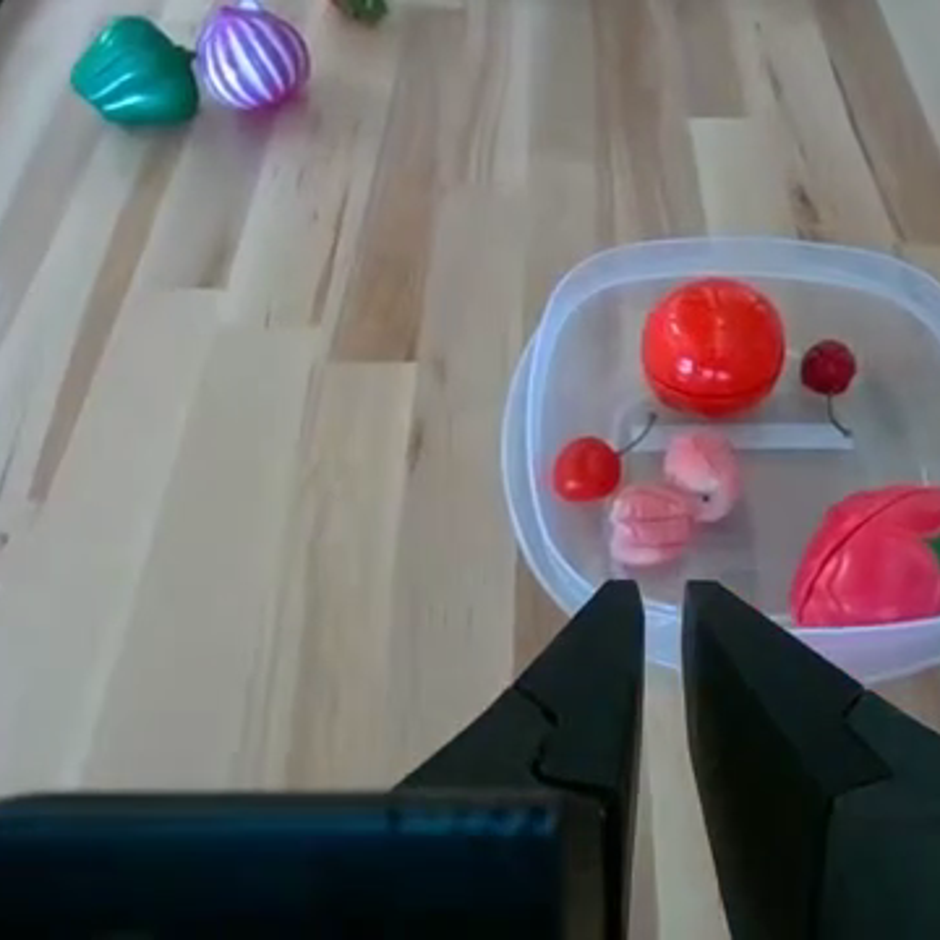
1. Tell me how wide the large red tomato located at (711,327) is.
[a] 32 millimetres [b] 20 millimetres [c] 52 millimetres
c
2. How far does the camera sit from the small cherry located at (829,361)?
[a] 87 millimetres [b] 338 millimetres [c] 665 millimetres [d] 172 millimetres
b
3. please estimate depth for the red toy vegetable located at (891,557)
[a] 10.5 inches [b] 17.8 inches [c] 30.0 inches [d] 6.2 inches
a
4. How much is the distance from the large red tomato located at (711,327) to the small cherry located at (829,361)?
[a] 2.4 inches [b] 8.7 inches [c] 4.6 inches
a
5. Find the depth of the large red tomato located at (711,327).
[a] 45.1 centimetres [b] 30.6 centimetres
b
